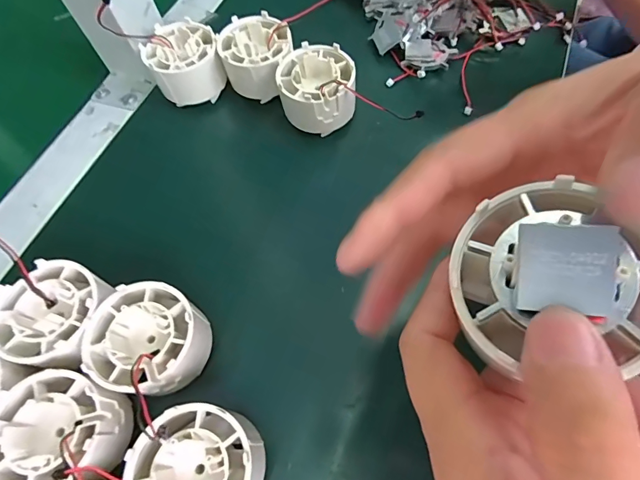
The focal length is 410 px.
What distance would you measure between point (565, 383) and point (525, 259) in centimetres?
3.0

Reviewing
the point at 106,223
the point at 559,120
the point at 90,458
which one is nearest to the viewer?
the point at 559,120

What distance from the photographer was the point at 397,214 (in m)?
0.118

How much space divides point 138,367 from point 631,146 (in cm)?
20.5

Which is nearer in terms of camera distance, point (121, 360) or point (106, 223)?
point (121, 360)

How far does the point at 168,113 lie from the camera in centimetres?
31.7

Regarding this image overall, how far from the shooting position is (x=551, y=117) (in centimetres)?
11.5

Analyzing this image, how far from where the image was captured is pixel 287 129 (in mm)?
300

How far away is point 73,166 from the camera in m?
0.306

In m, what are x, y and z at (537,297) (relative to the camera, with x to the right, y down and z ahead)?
(0.050, 0.013, 0.090)

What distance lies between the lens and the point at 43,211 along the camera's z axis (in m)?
0.288

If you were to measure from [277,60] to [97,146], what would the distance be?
14.7cm

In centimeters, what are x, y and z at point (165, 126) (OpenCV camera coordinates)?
(-11.3, -8.4, 31.4)

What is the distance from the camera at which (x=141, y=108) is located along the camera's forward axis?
0.321 m

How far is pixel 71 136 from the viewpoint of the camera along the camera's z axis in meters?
0.321

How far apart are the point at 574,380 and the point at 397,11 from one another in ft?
1.042

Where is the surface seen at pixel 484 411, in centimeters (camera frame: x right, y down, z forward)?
(4.2, 4.3, 10.0)

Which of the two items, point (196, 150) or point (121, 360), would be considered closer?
point (121, 360)

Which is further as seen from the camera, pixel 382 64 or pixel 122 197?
pixel 382 64

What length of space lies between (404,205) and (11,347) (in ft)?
0.679

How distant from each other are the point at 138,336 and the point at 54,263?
0.060m

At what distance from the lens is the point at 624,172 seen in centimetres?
8.6

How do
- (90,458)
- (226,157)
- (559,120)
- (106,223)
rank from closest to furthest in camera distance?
(559,120) → (90,458) → (106,223) → (226,157)
